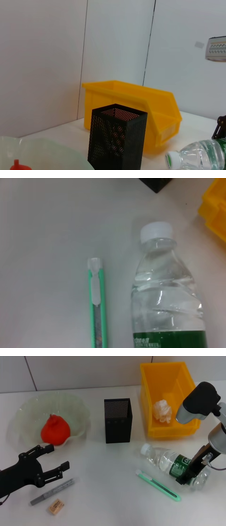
Query: Looking at this photo, what's the depth of the green art knife at (96,301)?
(A) 490 mm
(B) 209 mm
(C) 320 mm
Result: (B)
Query: Is point (177,342) nearer the camera than point (165,244) is?
(A) No
(B) Yes
Result: (B)
Query: Quick one: point (173,337) nearer the lens than point (58,338)?
(A) Yes
(B) No
Result: (A)
Query: What is the depth value of point (175,233)?
(A) 583 mm
(B) 228 mm
(C) 365 mm
Result: (B)
Query: What is the depth value of point (114,318)?
(A) 111 mm
(B) 58 mm
(C) 214 mm
Result: (C)
Query: Could you estimate how far point (123,293) is from the camera?
(A) 219 mm
(B) 154 mm
Result: (A)
